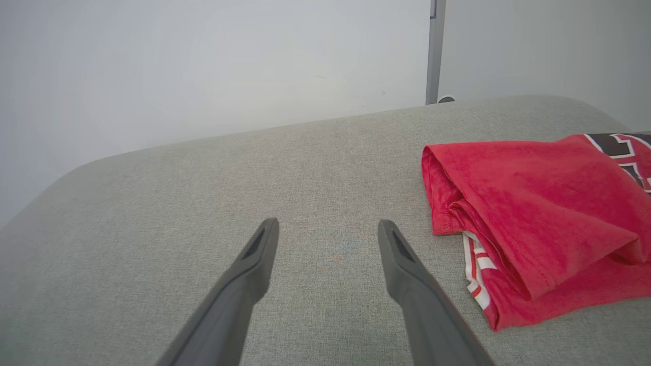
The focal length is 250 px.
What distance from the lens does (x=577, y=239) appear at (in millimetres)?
159

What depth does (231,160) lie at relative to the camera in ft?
1.279

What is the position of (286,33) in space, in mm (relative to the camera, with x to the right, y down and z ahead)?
(-85, -370, 546)

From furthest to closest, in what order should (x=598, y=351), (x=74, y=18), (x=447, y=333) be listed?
(x=74, y=18), (x=598, y=351), (x=447, y=333)

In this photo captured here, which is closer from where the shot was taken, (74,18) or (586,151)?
(586,151)

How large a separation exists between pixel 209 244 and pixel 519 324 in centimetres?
28.2

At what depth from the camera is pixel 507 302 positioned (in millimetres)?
169

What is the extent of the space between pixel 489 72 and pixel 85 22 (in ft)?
3.189

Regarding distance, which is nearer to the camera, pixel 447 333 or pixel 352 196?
pixel 447 333

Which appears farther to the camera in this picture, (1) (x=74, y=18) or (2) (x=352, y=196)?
(1) (x=74, y=18)

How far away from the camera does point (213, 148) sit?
1.476 feet

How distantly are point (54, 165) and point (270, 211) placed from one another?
3.590 feet

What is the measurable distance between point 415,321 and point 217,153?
425 mm

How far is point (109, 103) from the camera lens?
70.0cm

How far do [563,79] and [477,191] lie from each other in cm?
65.7

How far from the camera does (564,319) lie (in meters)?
0.165

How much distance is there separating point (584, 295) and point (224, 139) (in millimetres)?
524

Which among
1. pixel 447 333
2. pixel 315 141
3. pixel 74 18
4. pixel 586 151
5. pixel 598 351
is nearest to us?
pixel 447 333

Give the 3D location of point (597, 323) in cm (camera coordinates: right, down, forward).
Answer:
(18.6, 8.3, 15.9)

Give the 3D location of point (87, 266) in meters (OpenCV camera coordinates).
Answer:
(-0.287, 0.079, 0.293)

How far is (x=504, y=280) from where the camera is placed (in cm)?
17.8

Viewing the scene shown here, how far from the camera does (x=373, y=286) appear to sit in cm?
20.6

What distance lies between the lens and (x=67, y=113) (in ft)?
2.403
